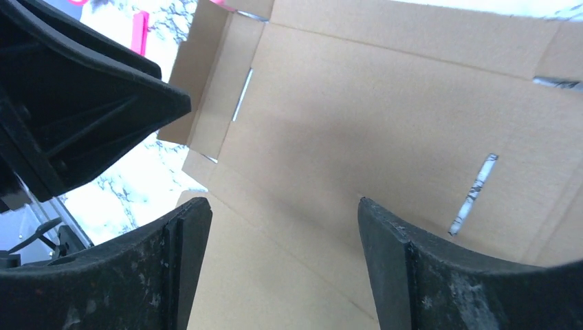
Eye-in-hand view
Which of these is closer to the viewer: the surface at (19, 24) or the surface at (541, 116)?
For the surface at (19, 24) versus the surface at (541, 116), closer to the camera is the surface at (19, 24).
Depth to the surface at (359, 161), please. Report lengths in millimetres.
The surface at (359, 161) appears at a camera distance of 201 mm.
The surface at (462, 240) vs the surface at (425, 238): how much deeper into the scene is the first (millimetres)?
The depth of the surface at (462, 240) exceeds that of the surface at (425, 238) by 73 mm.
